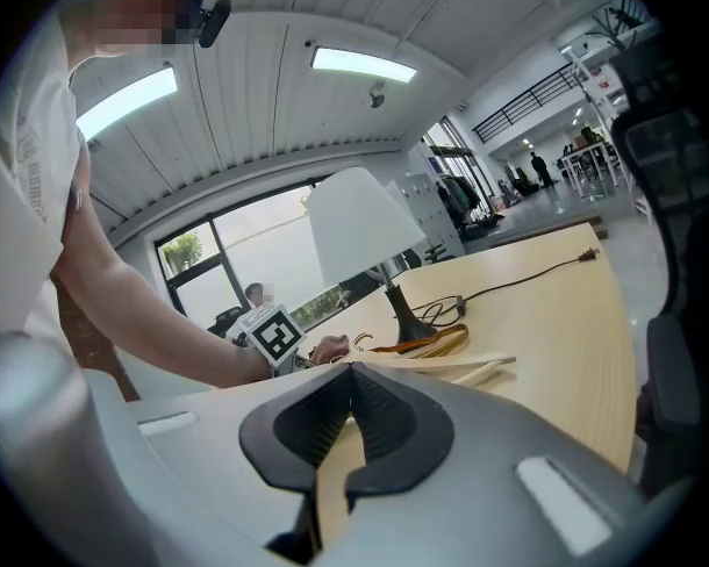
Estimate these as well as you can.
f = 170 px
How far away does the spot at pixel 468,159 sit from the point where this was shot? Use a full sentence.
The distance from the camera to the spot at pixel 468,159 comes out to 4.36 m.

For this image, is the spot at pixel 456,253 less than 5 m away from the camera?
Yes

What is the true 3D distance from the spot at pixel 468,159 to the spot at pixel 350,122? Use a full sentence.
Between the spot at pixel 468,159 and the spot at pixel 350,122, the distance is 4.73 m.

What's the front-to-back distance from the spot at pixel 350,122 to the spot at pixel 484,191, relative to the camera? Use a full sentence.
The additional distance from the camera to the spot at pixel 484,191, beyond the spot at pixel 350,122, is 2.32 m.

Length of the straight line joining the spot at pixel 249,151 and the spot at pixel 283,265? Use a full sentence.
The distance from the spot at pixel 249,151 to the spot at pixel 283,265 is 1.61 m.

Is the spot at pixel 423,194 at less than 4 m from the camera?
Yes

